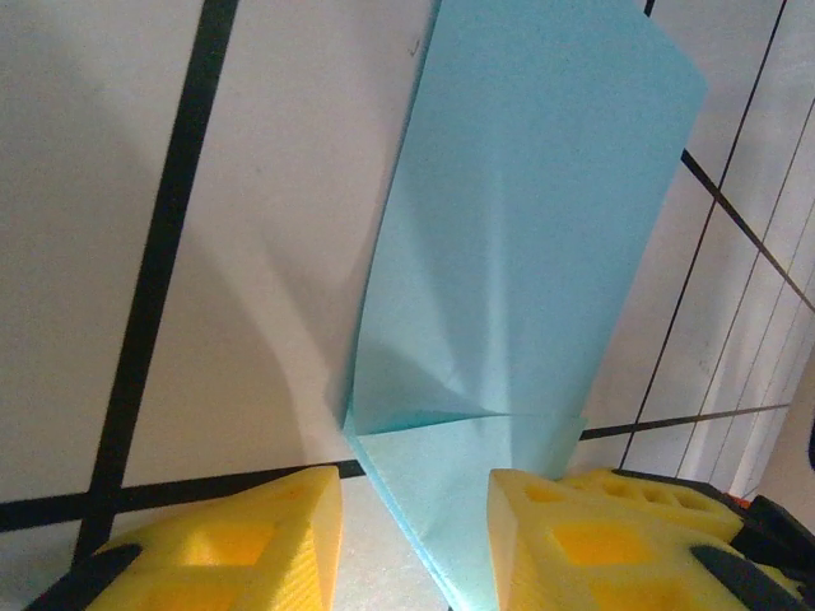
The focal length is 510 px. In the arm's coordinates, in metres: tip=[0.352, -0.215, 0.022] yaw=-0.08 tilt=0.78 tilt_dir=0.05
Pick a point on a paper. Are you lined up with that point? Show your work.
Paper: pixel (535, 242)
Spot straight below the gripper: (371, 462)
Offset right in the image ~ 0.051 m
Offset up in the image ~ 0.036 m
Image right, in the arm's axes = (cos(yaw), sin(yaw)) = (cos(-0.08), sin(-0.08)) = (0.997, -0.080)
Image up, in the arm's axes = (-sin(yaw), cos(yaw)) = (0.080, 0.997)
Move = offset right * image right + offset up * image up = 0.051 * (0.997, -0.080) + 0.036 * (0.080, 0.997) = (0.054, 0.032) m
Goal = tip + move = (0.352, -0.215) + (0.054, 0.032) = (0.406, -0.183) m
Distance to move = sqrt(0.054**2 + 0.032**2) = 0.063 m
Lined up (within 0.02 m)? 0.063 >= 0.02, so no
